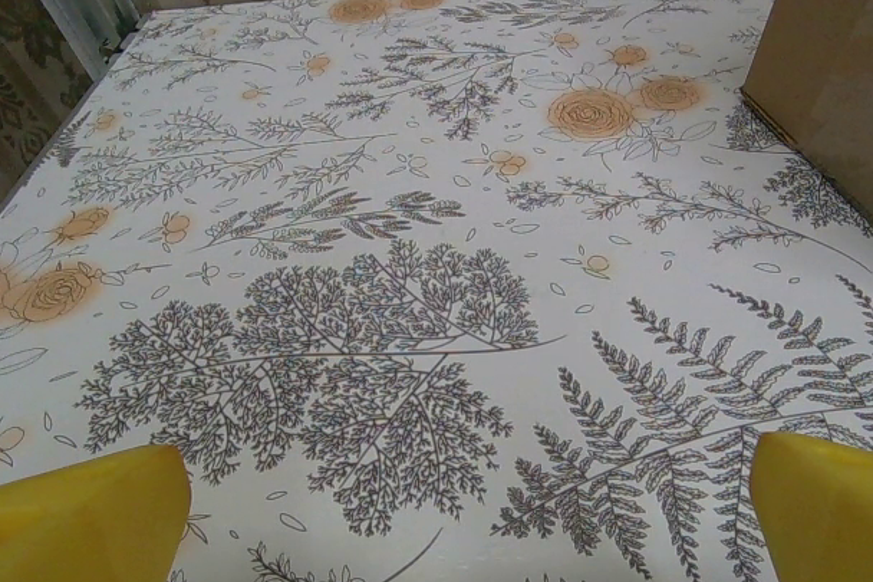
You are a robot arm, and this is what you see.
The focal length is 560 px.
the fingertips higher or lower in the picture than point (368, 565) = higher
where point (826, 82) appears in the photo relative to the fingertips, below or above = above
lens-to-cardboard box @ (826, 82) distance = 8 inches
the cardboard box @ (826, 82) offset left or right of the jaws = 6 inches to the right
